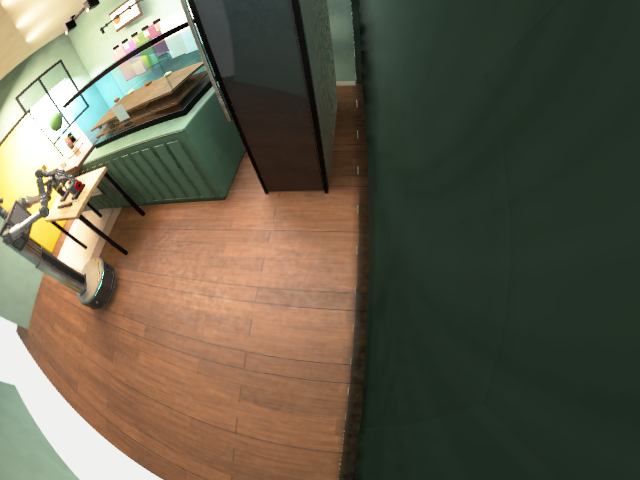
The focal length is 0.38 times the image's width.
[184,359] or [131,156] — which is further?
[131,156]

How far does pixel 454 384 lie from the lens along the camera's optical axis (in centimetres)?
17.2

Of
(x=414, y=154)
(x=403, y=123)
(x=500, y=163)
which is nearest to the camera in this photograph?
(x=500, y=163)

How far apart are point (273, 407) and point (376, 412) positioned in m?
1.063

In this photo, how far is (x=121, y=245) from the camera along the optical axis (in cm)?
229.1

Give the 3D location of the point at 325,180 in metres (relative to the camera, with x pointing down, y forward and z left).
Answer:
(-0.521, 2.079, -0.048)

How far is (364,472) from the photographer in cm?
62.0

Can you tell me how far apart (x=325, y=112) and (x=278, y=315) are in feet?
5.572

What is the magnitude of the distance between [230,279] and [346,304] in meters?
0.967

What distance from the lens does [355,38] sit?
2705 mm

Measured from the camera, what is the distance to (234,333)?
65.68 inches

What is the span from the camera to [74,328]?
1772 mm

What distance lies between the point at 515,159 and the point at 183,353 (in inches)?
85.47

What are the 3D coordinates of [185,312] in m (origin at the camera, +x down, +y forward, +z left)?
(0.620, 1.790, 1.150)

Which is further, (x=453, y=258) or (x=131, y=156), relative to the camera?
(x=131, y=156)

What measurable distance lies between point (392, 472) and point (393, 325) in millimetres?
348

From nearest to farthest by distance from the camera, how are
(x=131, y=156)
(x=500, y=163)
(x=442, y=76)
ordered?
(x=500, y=163) → (x=442, y=76) → (x=131, y=156)

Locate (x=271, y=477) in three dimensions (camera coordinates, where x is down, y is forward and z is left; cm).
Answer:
(164.9, 108.0, 33.7)

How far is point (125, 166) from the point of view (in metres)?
1.865

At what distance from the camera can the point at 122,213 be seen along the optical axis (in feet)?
8.495

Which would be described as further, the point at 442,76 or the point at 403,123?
the point at 403,123

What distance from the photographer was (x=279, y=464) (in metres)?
1.137

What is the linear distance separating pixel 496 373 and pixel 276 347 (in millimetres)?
1679
